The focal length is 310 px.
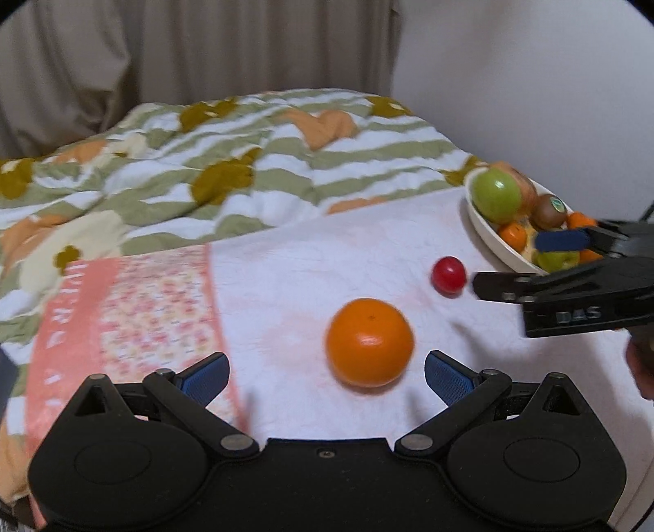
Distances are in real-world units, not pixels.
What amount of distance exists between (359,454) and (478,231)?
0.29m

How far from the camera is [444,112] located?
3.198ft

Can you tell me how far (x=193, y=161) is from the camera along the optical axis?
0.68m

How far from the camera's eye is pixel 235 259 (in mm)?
265

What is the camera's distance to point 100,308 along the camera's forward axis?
0.22 meters

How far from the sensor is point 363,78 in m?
1.23

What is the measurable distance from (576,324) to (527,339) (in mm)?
129

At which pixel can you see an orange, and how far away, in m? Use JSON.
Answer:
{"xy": [370, 341], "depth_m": 0.176}

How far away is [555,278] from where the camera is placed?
0.13 metres

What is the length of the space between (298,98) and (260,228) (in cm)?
78.1

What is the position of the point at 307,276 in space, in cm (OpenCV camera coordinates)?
(-1.6, -0.8, 25.6)

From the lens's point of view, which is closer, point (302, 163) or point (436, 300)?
point (436, 300)

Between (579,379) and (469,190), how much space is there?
23.0cm

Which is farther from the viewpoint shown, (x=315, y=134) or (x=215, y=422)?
(x=315, y=134)

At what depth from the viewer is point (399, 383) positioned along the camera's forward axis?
0.672 ft

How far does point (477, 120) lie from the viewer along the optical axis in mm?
855

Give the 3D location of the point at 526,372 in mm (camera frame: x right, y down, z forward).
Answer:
(168, 73, 211)

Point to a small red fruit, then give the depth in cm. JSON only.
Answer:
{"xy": [448, 275], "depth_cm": 24.4}

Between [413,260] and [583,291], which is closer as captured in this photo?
[583,291]
